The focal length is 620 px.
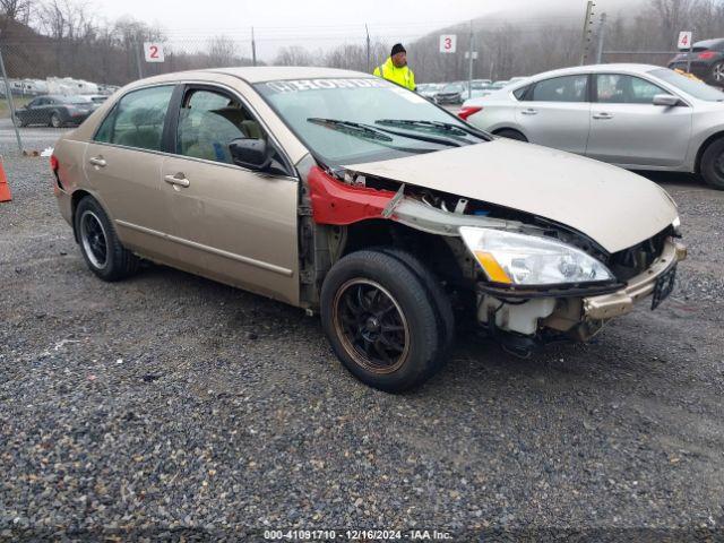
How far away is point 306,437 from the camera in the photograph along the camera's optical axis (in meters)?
2.87

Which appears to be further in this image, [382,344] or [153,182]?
[153,182]

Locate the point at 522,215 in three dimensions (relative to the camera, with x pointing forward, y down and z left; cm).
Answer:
(287, -26, -75)

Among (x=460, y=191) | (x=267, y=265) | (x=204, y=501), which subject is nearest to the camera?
(x=204, y=501)

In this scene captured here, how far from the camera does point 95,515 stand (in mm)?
2426

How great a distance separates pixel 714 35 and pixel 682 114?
39068 mm

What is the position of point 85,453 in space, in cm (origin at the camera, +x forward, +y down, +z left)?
(277, 82, 125)

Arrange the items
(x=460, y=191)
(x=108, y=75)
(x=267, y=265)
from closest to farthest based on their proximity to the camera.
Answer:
(x=460, y=191) < (x=267, y=265) < (x=108, y=75)

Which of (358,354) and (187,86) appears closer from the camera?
(358,354)

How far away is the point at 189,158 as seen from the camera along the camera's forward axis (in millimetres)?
3990

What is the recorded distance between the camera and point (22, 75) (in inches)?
896

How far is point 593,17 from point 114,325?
429 inches

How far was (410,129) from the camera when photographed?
3996 mm

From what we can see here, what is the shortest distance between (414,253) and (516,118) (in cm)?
590

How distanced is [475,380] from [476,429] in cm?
46

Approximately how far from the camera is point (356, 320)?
3.27 m

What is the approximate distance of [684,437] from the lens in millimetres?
2828

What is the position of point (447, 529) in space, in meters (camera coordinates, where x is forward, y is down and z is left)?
(2.32, 0.98, -0.32)

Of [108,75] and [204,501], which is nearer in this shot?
[204,501]

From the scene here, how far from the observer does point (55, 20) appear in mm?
36062

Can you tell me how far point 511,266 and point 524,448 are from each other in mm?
829

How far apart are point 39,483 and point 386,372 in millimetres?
1632

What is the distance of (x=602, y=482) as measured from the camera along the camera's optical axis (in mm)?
2549
